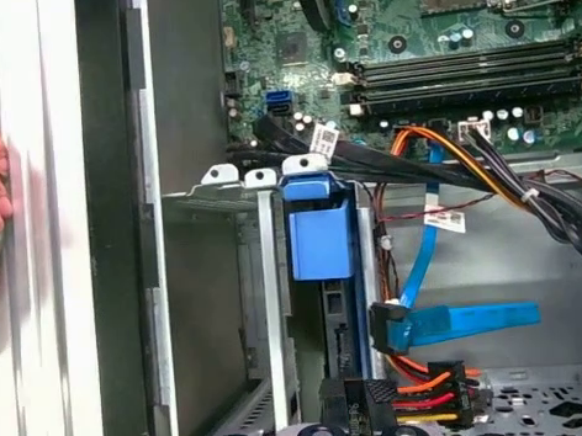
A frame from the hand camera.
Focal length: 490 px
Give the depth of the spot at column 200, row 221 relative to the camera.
289 millimetres.
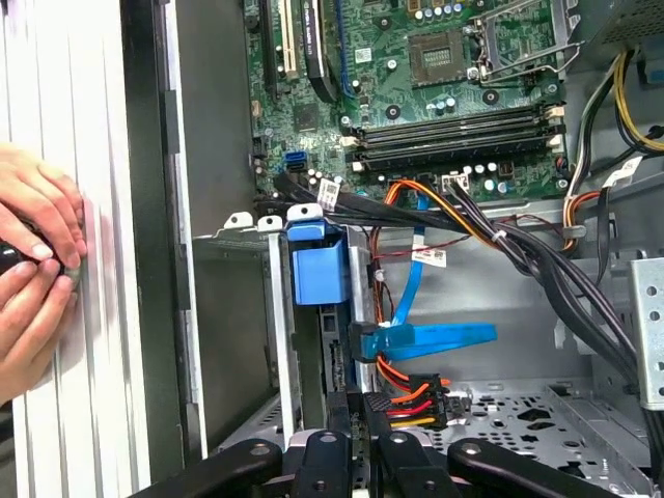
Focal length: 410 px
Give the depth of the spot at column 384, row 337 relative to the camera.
148 millimetres.
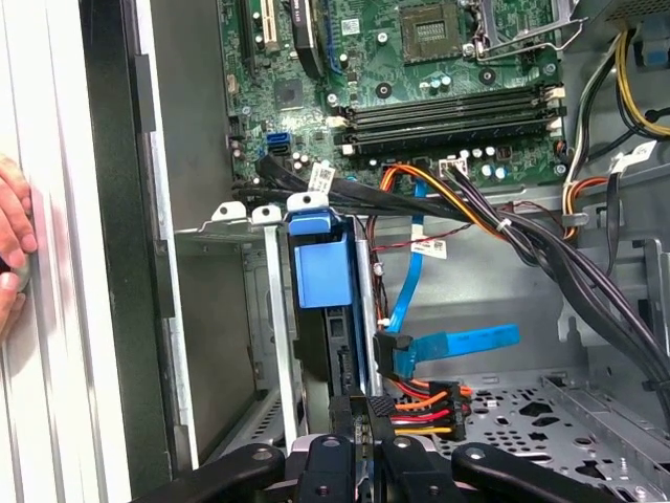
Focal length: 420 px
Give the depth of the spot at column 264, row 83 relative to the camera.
316 millimetres.
